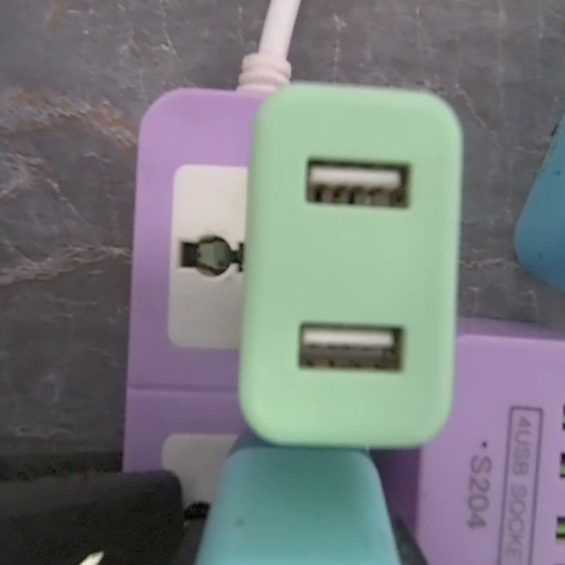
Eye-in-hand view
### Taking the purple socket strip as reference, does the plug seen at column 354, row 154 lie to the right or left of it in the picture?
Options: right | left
left

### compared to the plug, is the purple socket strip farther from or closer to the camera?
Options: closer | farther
farther

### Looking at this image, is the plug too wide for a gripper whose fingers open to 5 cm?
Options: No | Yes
No

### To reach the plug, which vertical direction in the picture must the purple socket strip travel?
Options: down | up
up

